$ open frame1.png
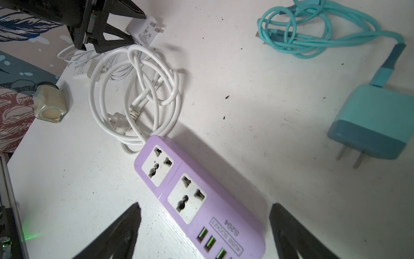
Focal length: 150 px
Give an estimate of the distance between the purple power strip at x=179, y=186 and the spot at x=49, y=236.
About 315 mm.
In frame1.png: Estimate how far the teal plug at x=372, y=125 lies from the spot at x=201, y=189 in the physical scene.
About 150 mm.
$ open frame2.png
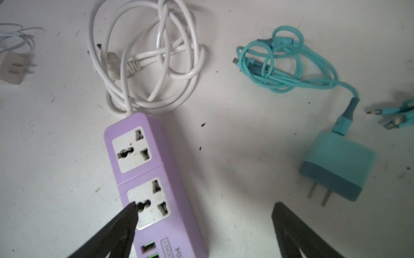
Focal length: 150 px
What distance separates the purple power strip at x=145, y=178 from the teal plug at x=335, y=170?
About 171 mm.
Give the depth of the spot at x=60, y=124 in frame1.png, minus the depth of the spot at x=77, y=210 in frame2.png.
180 mm.
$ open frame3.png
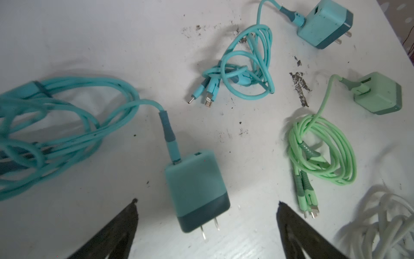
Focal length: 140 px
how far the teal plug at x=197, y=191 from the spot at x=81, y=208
About 90 mm.
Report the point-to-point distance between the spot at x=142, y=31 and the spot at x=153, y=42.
About 15 mm.
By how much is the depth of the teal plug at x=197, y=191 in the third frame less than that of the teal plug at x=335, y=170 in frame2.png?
21 mm.
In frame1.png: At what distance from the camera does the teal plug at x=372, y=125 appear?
About 112 mm.
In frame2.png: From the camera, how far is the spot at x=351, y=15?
About 191 mm.
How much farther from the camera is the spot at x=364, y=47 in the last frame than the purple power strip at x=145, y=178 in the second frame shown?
109 mm.
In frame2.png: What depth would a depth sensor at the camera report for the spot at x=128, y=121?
About 150 mm.
